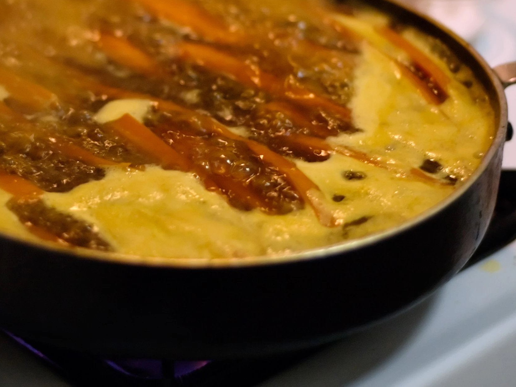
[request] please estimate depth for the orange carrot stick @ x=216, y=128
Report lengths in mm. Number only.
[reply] 522
